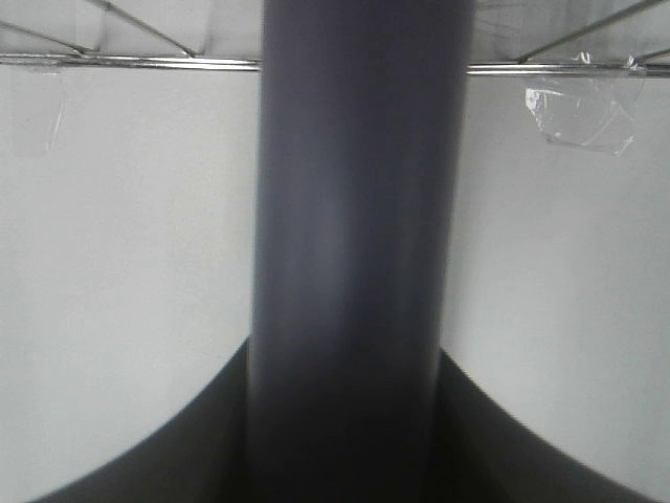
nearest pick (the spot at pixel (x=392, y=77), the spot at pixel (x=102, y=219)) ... The spot at pixel (x=392, y=77).
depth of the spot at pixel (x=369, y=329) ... 84mm.
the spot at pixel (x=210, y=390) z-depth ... 90mm.
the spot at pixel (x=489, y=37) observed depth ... 184mm.
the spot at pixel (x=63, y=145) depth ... 196mm.
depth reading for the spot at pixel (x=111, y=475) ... 65mm.
